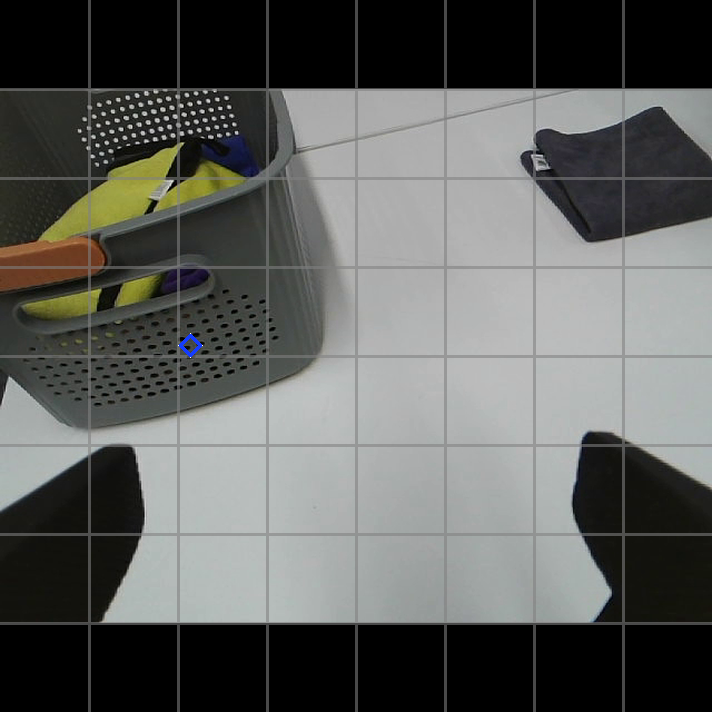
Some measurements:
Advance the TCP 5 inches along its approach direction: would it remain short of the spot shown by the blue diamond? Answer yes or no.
yes
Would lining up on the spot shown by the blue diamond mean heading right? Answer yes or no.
no
